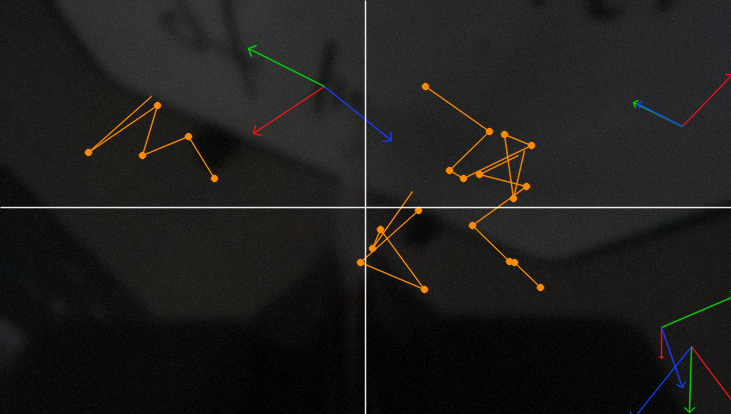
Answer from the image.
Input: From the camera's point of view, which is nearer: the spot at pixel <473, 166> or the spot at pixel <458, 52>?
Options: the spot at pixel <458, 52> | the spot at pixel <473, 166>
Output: the spot at pixel <458, 52>
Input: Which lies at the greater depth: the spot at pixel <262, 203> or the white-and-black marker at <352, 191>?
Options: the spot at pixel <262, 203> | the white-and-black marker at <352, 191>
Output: the spot at pixel <262, 203>
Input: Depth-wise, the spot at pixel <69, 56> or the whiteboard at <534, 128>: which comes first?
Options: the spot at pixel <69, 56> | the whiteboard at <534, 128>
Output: the whiteboard at <534, 128>
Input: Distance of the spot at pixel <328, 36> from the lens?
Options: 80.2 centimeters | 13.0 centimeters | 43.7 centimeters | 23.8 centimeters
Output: 13.0 centimeters
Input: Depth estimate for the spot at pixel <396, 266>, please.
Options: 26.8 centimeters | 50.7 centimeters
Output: 26.8 centimeters
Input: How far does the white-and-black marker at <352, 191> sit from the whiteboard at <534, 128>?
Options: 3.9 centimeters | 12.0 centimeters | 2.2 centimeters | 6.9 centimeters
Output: 6.9 centimeters
